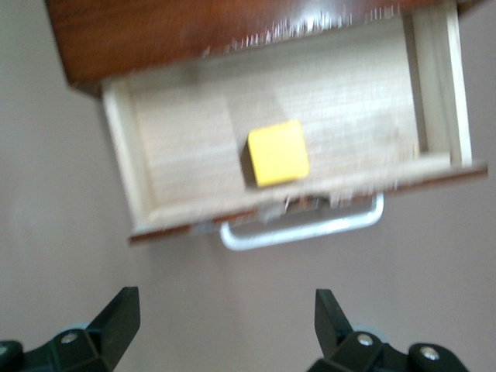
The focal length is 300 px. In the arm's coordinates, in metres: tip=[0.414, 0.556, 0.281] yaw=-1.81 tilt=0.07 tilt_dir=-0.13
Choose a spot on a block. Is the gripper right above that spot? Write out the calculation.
Block: at (277, 152)
Going straight down, the gripper lands at: (242, 217)
Offset right in the picture ~ 0.038 m
Offset up in the picture ~ 0.086 m
Picture right, in the arm's axes = (cos(yaw), sin(yaw)) = (cos(-1.81), sin(-1.81)) = (-0.237, -0.972)
Picture up, in the arm's axes = (-sin(yaw), cos(yaw)) = (0.972, -0.237)
Move = offset right * picture right + offset up * picture up = 0.038 * (-0.237, -0.972) + 0.086 * (0.972, -0.237) = (0.075, -0.057) m
Goal = tip + move = (0.414, 0.556) + (0.075, -0.057) = (0.489, 0.499) m
Length of the move = sqrt(0.075**2 + (-0.057)**2) = 0.094 m
Lined up (within 0.02 m)? 0.094 >= 0.02, so no
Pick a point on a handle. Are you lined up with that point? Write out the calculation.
Handle: at (302, 231)
Going straight down, the gripper lands at: (242, 217)
Offset right in the picture ~ 0.071 m
Offset up in the picture ~ 0.000 m
Picture right, in the arm's axes = (cos(yaw), sin(yaw)) = (cos(-1.81), sin(-1.81)) = (-0.237, -0.972)
Picture up, in the arm's axes = (-sin(yaw), cos(yaw)) = (0.972, -0.237)
Move = offset right * picture right + offset up * picture up = 0.071 * (-0.237, -0.972) + 0.000 * (0.972, -0.237) = (-0.017, -0.069) m
Goal = tip + move = (0.414, 0.556) + (-0.017, -0.069) = (0.397, 0.487) m
Length of the move = sqrt((-0.017)**2 + (-0.069)**2) = 0.071 m
Lined up (within 0.02 m)? 0.071 >= 0.02, so no
